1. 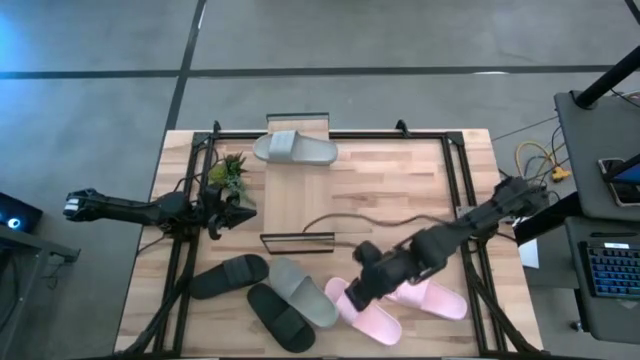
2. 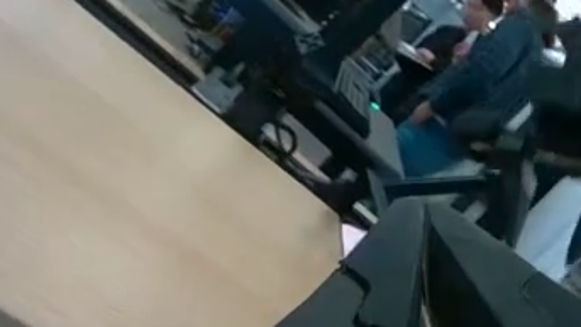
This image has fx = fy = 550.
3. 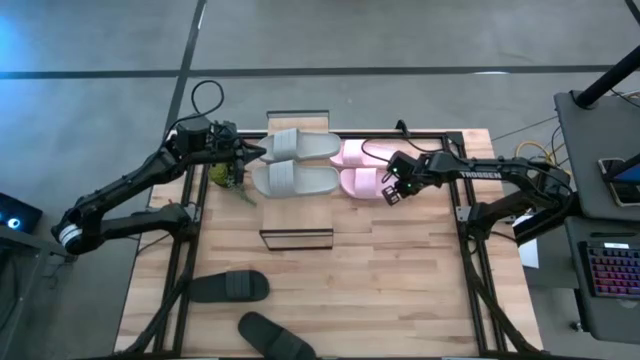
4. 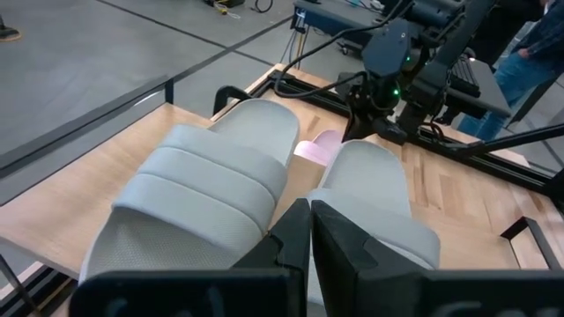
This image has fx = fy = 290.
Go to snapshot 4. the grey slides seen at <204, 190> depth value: 0.184m
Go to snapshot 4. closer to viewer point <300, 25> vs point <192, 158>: Point <192, 158>
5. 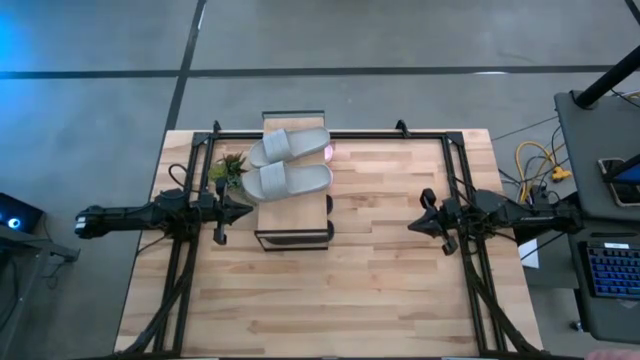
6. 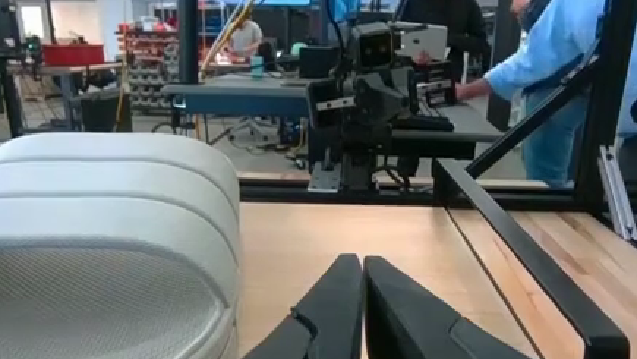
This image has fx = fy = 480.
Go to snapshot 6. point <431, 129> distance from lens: 1.104m
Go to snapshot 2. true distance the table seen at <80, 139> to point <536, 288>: 0.177m
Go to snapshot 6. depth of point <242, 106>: 1.201m
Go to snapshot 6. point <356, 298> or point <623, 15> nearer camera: Point <356, 298>
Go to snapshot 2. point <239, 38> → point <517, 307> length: 1.069m
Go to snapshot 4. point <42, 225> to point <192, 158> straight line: 0.117m
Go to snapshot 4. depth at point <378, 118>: 0.469m
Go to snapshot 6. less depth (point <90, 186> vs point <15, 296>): Point <15, 296>
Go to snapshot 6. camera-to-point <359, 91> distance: 0.549m
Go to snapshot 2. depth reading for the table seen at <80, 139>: 0.207m
